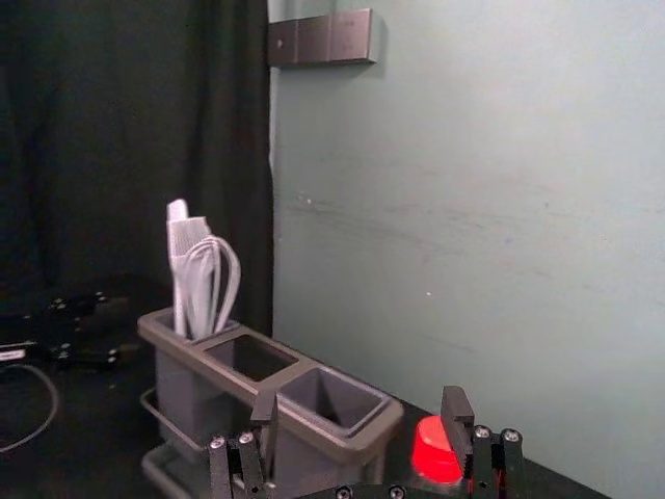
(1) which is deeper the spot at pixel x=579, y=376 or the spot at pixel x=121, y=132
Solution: The spot at pixel x=121, y=132.
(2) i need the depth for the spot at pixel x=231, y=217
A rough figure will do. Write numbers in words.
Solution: Ninety-eight centimetres.
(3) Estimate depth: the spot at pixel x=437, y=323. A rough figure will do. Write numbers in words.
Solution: Eighty-one centimetres.
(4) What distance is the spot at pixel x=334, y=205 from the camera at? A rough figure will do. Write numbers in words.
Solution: Ninety-one centimetres.
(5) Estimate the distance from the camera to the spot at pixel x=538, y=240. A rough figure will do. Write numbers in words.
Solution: Sixty-seven centimetres.
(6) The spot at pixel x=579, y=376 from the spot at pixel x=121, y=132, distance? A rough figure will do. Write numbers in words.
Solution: Ninety-five centimetres.
